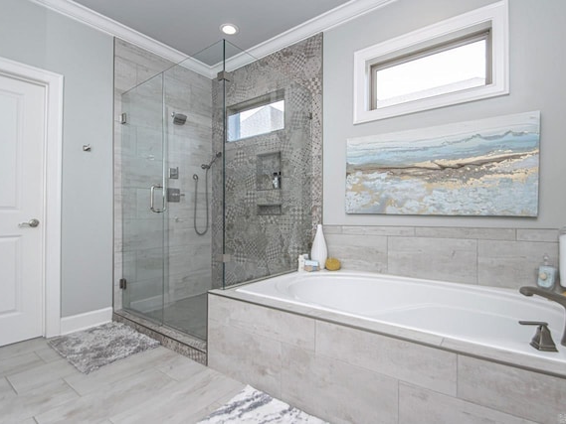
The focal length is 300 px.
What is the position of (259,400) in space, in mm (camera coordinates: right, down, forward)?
(-126, 1004, 1614)

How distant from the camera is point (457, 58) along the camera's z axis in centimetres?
222

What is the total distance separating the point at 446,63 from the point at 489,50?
0.28 meters

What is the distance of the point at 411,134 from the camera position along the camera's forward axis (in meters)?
2.24

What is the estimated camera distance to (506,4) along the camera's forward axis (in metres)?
1.90

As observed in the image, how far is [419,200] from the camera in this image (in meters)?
2.22

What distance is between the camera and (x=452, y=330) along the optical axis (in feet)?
6.24

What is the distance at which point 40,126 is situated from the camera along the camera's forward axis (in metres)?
2.51

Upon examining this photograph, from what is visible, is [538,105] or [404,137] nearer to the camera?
[538,105]

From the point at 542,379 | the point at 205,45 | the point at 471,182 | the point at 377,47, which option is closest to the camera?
the point at 542,379

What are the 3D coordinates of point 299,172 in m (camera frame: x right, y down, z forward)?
(0.15, -0.36, 2.73)

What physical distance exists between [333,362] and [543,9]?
239 cm

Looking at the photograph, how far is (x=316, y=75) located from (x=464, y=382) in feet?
8.38

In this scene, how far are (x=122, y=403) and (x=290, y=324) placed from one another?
0.99m

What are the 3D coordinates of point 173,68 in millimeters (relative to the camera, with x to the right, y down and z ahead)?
(-1002, -1324, 2806)

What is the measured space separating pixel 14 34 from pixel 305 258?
112 inches

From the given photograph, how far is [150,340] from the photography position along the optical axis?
7.90ft

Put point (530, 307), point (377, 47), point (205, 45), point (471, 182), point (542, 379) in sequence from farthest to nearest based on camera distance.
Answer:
point (205, 45) > point (377, 47) > point (471, 182) > point (530, 307) > point (542, 379)

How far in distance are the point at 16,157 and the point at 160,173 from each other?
1.03 meters

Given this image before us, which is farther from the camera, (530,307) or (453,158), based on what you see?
(453,158)

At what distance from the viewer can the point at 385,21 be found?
2.41 m

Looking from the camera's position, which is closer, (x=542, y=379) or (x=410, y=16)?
(x=542, y=379)

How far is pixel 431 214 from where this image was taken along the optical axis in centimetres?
218
